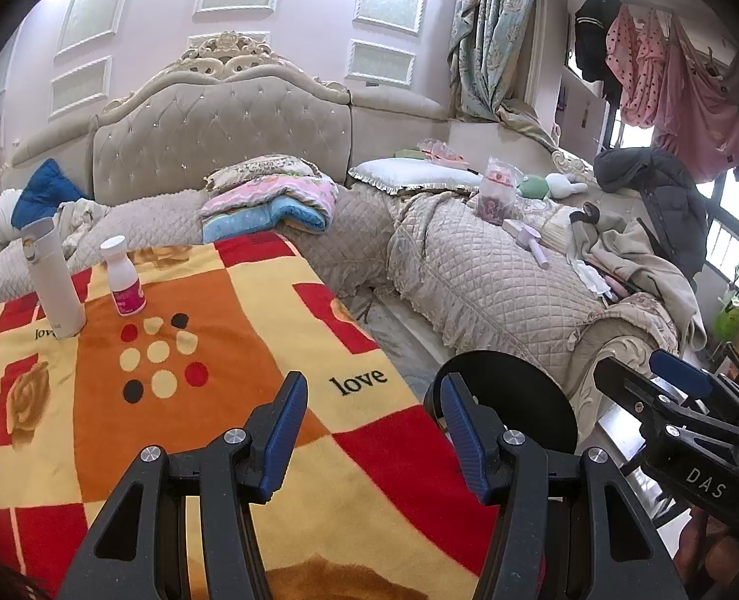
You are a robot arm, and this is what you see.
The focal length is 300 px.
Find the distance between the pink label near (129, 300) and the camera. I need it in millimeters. 315
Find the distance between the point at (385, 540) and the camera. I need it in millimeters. 161
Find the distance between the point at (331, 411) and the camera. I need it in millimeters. 260
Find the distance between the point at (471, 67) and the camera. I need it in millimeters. 1488
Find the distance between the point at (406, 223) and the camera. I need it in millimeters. 1197
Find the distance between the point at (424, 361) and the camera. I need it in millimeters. 1041
